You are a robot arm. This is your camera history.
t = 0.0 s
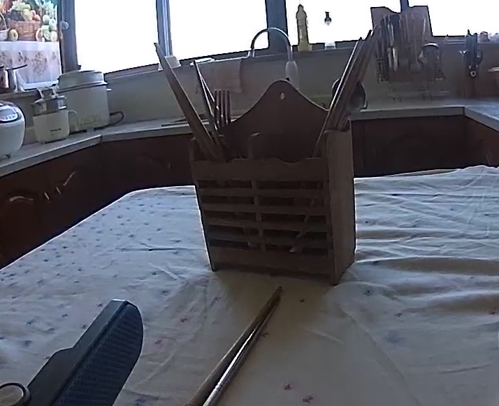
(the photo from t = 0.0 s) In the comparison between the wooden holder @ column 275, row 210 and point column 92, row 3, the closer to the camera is the wooden holder @ column 275, row 210.
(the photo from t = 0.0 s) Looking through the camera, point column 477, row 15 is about 177.7 cm away.
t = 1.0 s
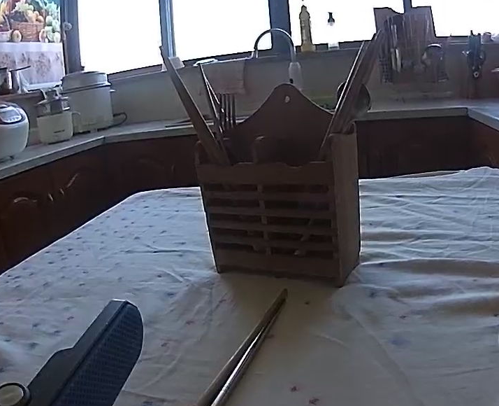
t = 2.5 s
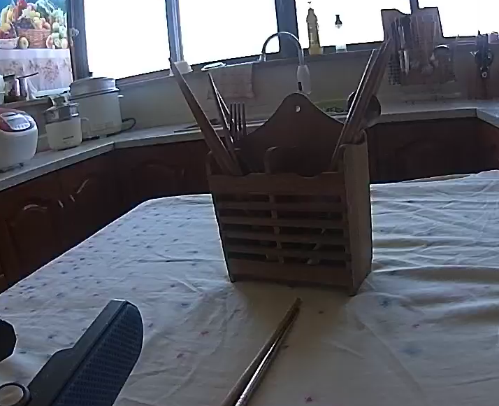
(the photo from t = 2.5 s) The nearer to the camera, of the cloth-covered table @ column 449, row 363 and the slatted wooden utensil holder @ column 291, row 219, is the cloth-covered table.
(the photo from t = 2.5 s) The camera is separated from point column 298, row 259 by 41.2 cm.
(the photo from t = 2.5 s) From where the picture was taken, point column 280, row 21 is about 212.9 cm away.
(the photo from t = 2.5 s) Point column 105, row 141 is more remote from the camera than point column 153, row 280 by 135.1 cm.
